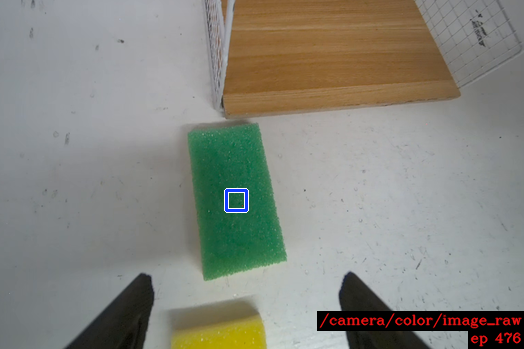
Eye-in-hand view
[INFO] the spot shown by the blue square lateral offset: Left 5 mm.
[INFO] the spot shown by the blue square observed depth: 197 mm.
